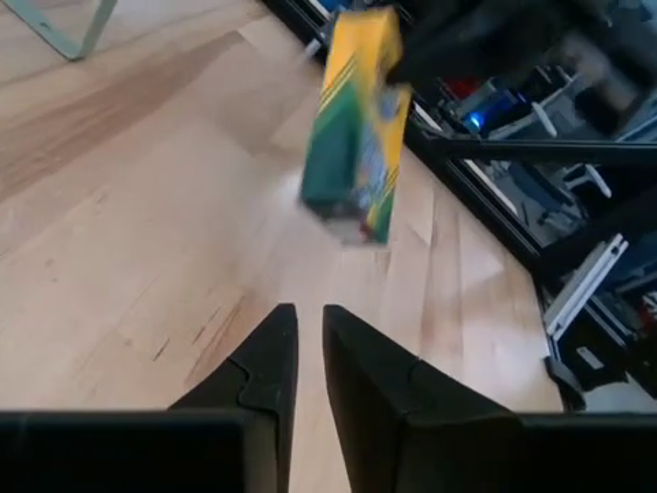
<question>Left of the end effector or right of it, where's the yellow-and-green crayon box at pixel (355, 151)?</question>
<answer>right</answer>
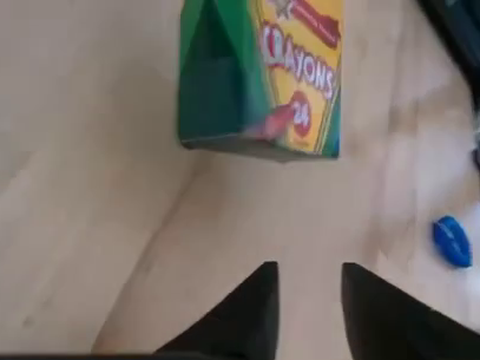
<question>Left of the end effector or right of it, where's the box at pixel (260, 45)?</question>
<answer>left</answer>
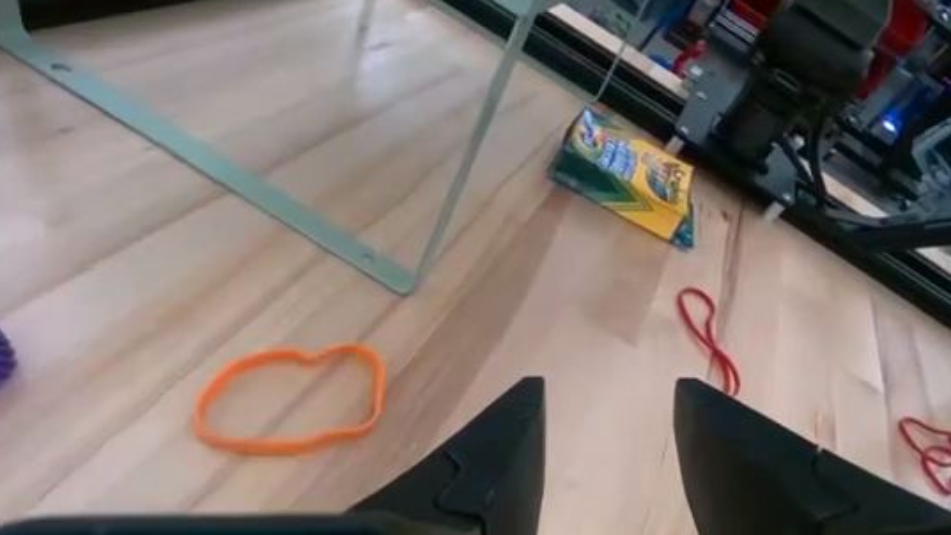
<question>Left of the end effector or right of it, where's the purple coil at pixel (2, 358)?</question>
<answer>left</answer>
